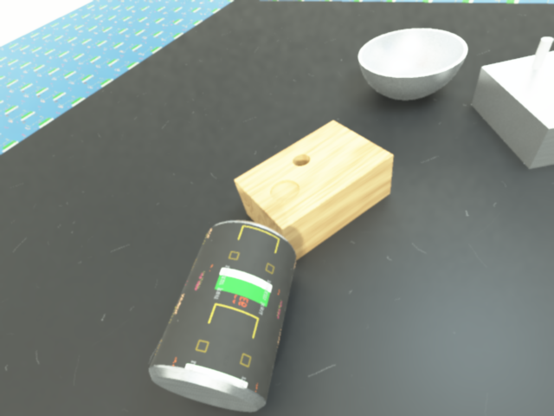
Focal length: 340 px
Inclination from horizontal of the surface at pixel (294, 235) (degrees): 90
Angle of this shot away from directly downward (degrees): 43
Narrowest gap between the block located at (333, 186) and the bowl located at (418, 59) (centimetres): 9.6
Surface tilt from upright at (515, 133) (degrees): 0
